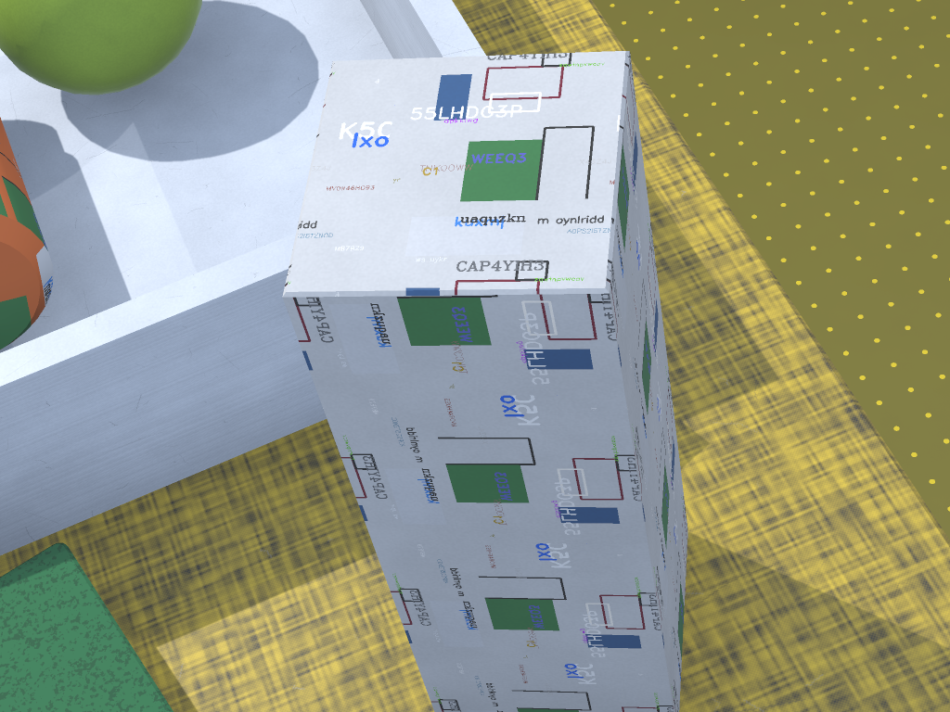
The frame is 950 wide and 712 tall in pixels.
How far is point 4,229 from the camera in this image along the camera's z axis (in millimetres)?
629

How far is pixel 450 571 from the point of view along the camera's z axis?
1.591ft

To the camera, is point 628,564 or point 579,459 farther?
point 628,564

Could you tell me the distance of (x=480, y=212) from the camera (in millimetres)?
406

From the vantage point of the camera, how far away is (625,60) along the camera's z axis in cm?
42.7

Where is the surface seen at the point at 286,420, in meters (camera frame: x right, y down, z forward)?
(-0.062, 0.021, 0.629)

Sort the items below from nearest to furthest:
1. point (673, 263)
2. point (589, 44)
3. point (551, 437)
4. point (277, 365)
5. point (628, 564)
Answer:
point (551, 437) < point (628, 564) < point (277, 365) < point (673, 263) < point (589, 44)

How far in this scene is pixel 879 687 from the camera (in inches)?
21.58

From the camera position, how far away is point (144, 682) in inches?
21.72

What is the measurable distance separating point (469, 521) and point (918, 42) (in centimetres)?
118.4

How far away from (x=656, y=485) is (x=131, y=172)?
30.5 centimetres

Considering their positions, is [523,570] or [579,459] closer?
[579,459]

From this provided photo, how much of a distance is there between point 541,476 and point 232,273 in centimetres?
16.9

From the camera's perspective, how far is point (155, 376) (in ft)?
1.936

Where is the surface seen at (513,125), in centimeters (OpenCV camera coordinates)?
(0.8, -5.0, 42.0)

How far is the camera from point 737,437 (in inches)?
23.91

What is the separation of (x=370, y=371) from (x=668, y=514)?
0.434ft
